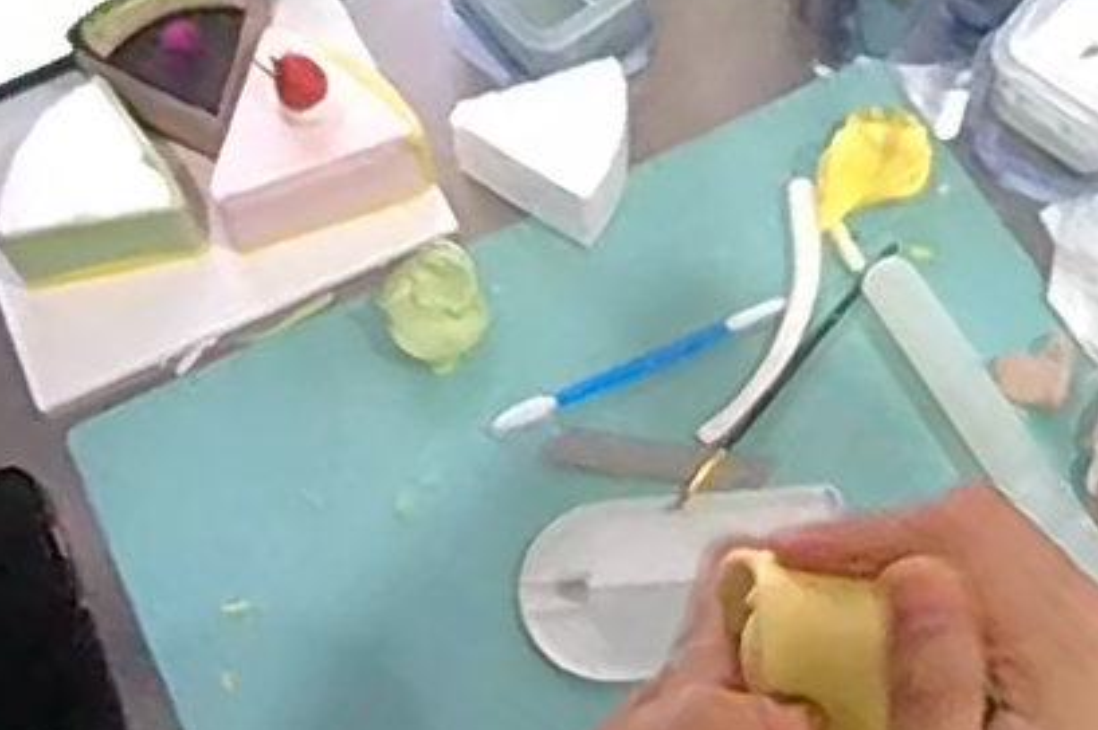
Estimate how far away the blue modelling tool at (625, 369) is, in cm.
71.9
